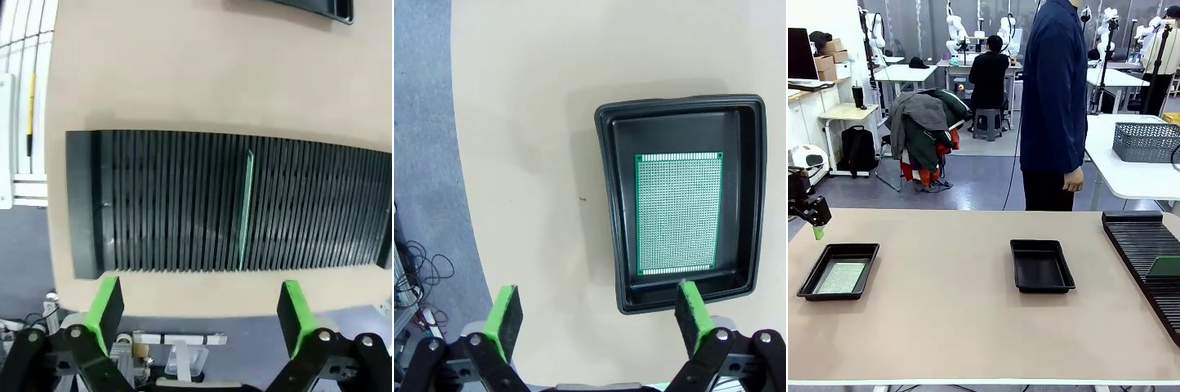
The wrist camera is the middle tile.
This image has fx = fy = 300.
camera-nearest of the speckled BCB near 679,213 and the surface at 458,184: The speckled BCB near 679,213.
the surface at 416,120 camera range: 43.1 inches.
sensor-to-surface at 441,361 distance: 3.3 inches.
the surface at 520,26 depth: 8.6 inches.
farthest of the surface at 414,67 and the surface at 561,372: The surface at 414,67.
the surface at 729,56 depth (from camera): 8.5 inches.
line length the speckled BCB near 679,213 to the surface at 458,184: 43.8 inches.
